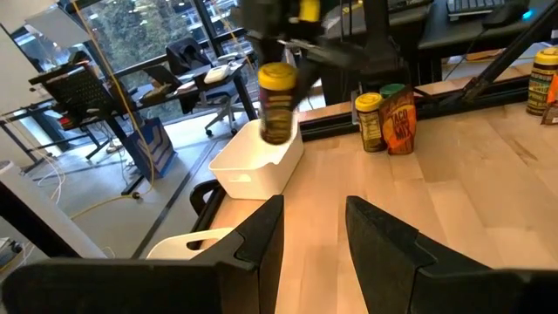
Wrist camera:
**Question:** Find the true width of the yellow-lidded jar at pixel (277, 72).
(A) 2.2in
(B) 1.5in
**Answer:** (B) 1.5in

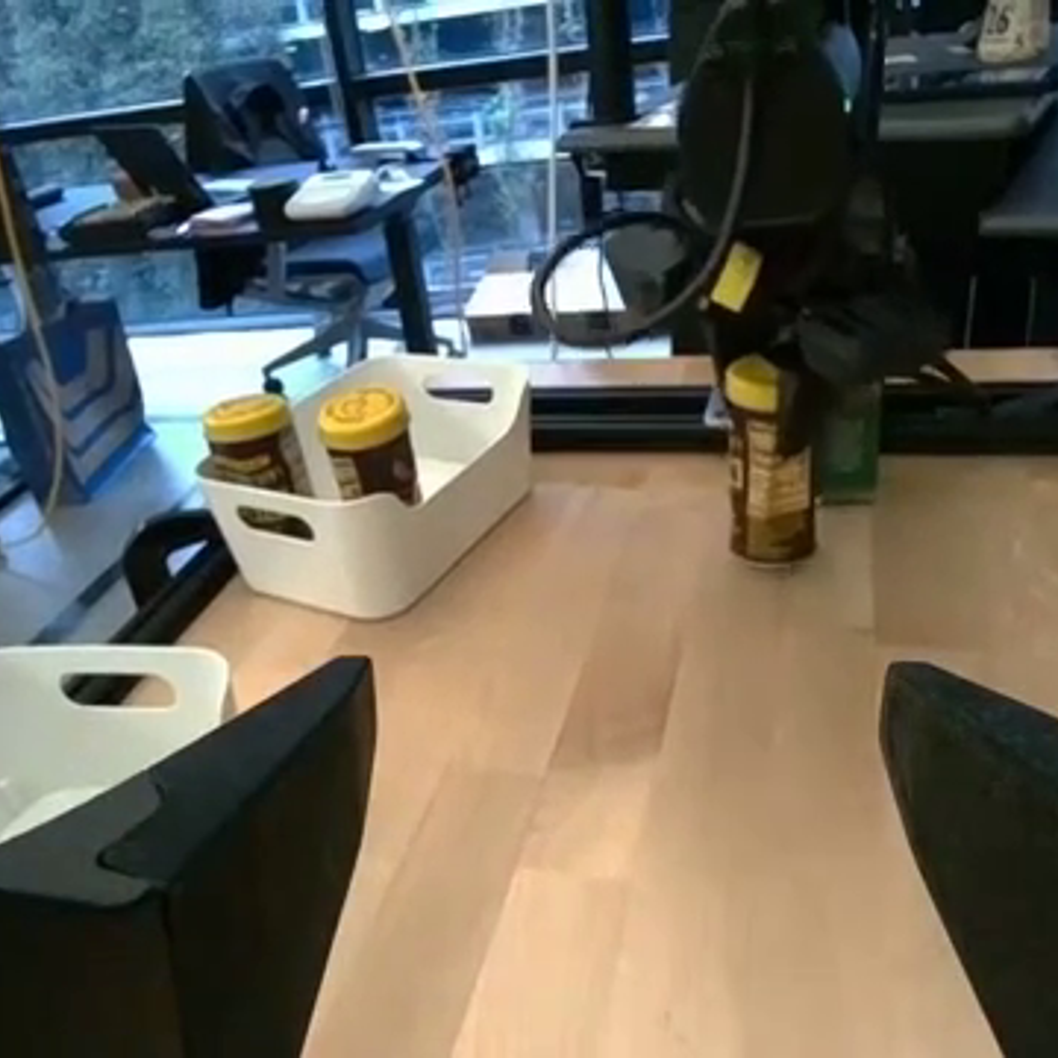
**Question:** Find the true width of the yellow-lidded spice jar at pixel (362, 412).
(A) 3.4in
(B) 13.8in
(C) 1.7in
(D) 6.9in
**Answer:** (C) 1.7in

